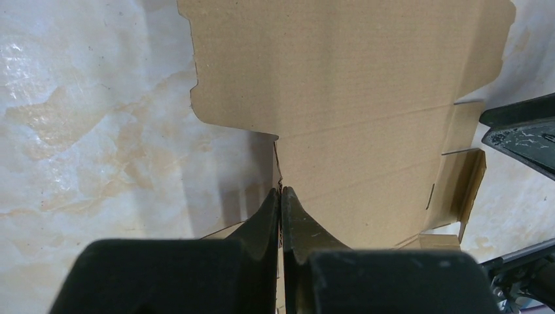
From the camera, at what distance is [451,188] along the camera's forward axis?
11.23 inches

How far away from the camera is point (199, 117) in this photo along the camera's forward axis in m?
0.175

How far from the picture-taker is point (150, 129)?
0.550 feet

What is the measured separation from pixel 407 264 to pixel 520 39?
0.306m

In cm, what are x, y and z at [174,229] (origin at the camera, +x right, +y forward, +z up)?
(-7.6, 19.9, -5.1)

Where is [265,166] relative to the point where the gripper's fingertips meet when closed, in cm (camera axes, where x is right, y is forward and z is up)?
(-1.2, 5.5, 1.3)

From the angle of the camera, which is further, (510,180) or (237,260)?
(510,180)

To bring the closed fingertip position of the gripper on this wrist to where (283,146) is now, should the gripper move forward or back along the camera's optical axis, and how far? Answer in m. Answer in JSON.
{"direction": "forward", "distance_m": 0.048}

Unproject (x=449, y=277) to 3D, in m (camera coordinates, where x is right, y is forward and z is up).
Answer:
(0.019, 0.031, -0.013)

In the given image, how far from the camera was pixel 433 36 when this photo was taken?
208 millimetres

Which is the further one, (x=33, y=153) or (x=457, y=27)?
(x=457, y=27)

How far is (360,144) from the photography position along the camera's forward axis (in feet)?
0.716

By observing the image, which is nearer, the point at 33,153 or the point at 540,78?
the point at 33,153

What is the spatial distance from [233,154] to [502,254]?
416mm

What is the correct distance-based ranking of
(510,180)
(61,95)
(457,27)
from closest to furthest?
(61,95) < (457,27) < (510,180)

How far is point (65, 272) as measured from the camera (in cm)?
18.5

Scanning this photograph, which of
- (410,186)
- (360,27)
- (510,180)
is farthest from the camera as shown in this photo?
(510,180)

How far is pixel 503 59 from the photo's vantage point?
24.3cm

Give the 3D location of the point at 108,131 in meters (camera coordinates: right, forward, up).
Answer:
(-0.099, 0.160, 0.015)

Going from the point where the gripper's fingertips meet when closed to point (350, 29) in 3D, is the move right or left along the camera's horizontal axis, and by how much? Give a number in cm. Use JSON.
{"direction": "right", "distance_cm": 4.4}

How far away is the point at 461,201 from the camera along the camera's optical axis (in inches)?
11.79

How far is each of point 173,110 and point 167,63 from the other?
0.088 feet

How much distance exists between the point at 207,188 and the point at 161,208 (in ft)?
0.106

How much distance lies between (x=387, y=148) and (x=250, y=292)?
211 millimetres

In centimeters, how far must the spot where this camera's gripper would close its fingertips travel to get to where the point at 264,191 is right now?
6.5

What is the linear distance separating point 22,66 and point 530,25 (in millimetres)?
360

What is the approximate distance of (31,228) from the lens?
167mm
